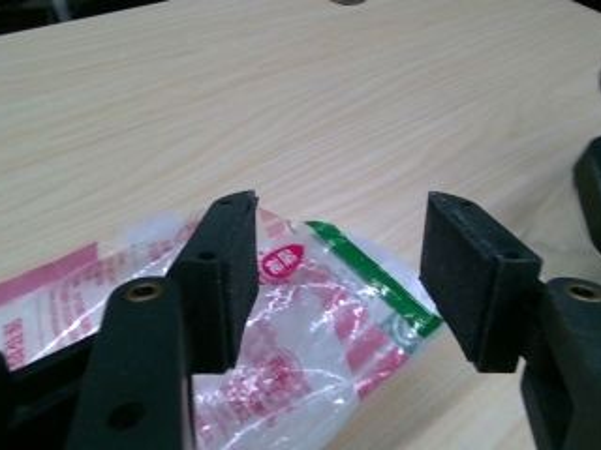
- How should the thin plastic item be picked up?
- Pinch a raised fold gently so the thin plastic doesn't slip or tear.
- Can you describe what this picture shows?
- Two black gripper fingers are held open over a crinkled, printed plastic item lying on a pale wooden surface.
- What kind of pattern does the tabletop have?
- It has a light wood-grain pattern with fine lines.
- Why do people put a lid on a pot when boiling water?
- A lid traps heat, so the water boils sooner.
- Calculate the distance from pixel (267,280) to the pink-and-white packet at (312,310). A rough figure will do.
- 3 cm
